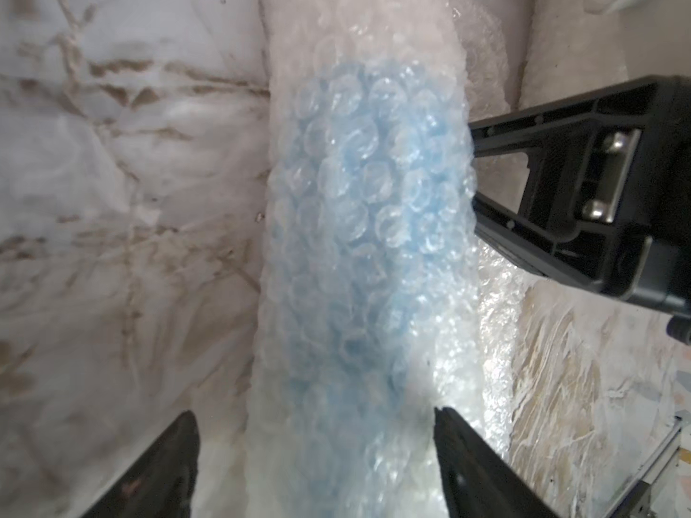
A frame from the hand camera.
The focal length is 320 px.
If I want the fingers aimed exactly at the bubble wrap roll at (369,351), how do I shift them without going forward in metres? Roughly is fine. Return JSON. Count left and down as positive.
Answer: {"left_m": -0.01, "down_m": -0.02}
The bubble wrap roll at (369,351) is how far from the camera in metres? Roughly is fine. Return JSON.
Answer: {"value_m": 0.09}
